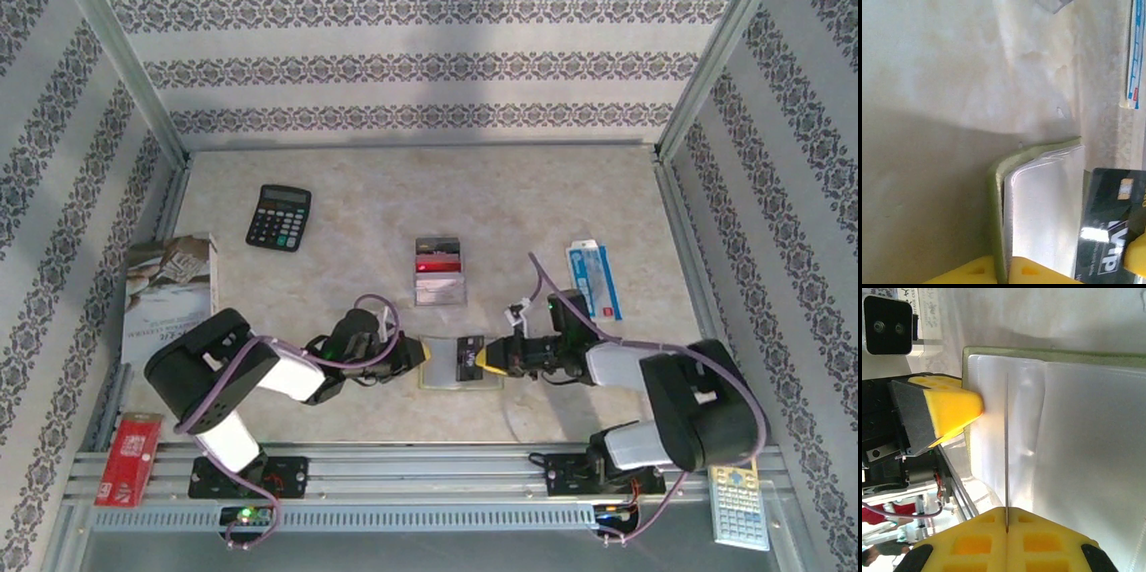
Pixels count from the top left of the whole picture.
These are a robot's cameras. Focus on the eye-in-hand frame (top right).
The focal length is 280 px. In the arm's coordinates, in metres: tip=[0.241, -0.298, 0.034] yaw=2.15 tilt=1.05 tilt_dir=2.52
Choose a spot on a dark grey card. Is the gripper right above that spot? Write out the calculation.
Dark grey card: pixel (1111, 225)
Where the gripper would land: (956, 257)
Gap right in the picture ≈ 0.075 m
Gap up in the picture ≈ -0.001 m
Picture right, in the arm's axes = (cos(yaw), sin(yaw)) = (cos(2.15), sin(2.15)) = (-0.547, 0.837)
Picture up, in the arm's axes = (-sin(yaw), cos(yaw)) = (-0.837, -0.547)
Move = gap right × picture right + gap up × picture up = 0.075 × (-0.547, 0.837) + (-0.001) × (-0.837, -0.547) = (-0.040, 0.063) m
New position = tip + move = (0.241, -0.298) + (-0.040, 0.063) = (0.201, -0.235) m
Length of the move = √((-0.040)² + 0.063²) = 0.075 m
Lined up (within 0.02 m)? 0.075 ≥ 0.02, so no
